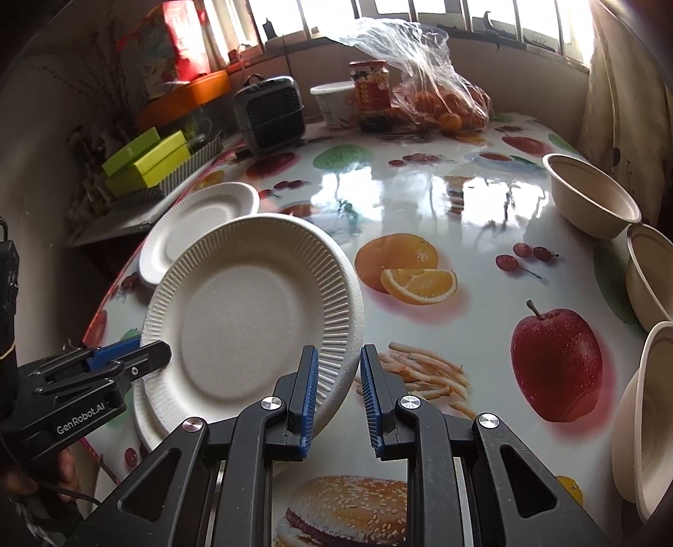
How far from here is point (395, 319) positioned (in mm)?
164

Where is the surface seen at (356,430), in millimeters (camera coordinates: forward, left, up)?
(125, -11, -79)

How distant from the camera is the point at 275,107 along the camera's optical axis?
1.155ft

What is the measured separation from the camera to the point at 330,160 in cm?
33.6

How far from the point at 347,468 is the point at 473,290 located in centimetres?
14.1

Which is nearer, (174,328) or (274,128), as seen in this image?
(174,328)

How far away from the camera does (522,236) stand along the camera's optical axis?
18.5 centimetres

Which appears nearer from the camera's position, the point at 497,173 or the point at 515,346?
the point at 515,346

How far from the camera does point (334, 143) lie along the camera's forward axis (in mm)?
384

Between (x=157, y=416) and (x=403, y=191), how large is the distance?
29.3cm

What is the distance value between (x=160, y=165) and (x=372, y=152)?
0.462 meters

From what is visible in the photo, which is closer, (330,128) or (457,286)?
(457,286)

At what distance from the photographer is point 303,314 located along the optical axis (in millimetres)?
151

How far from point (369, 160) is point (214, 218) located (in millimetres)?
215

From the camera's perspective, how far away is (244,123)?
350mm

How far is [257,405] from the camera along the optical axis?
7.7cm

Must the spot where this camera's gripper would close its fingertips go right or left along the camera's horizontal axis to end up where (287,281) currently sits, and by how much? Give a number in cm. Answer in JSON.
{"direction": "left", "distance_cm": 3.2}

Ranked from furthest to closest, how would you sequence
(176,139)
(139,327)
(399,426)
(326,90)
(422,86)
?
(176,139), (326,90), (422,86), (139,327), (399,426)

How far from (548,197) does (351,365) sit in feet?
0.966

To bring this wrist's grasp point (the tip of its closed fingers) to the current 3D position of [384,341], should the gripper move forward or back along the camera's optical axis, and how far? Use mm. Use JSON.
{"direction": "forward", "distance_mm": 27}

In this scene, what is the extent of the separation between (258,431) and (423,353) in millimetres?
110

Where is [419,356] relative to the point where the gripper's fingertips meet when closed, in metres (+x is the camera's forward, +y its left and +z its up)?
(0.015, -0.048, -0.006)

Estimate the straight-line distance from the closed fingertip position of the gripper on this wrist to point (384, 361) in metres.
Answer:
0.034

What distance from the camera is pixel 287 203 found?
28.1cm

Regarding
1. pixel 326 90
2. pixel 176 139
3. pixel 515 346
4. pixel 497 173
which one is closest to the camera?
pixel 515 346

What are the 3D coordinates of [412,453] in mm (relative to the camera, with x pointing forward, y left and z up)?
(61, -22, -49)

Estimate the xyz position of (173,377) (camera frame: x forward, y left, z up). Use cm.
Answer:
(14.7, 11.4, -6.4)
